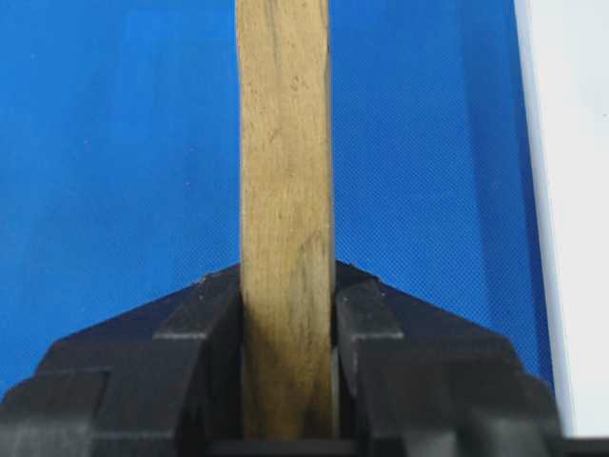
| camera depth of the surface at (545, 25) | 289 millimetres |
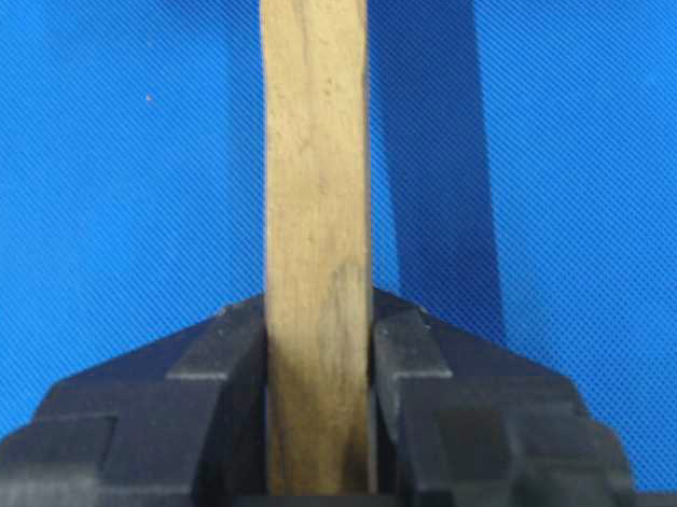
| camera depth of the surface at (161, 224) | 149 millimetres |
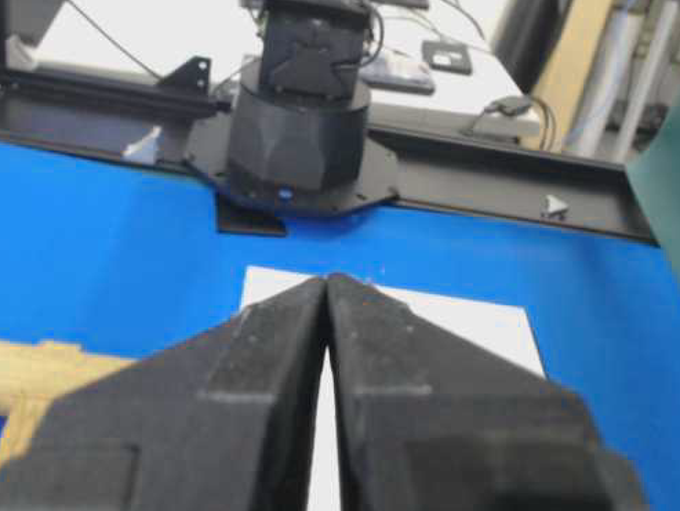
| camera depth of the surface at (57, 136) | 869 millimetres |
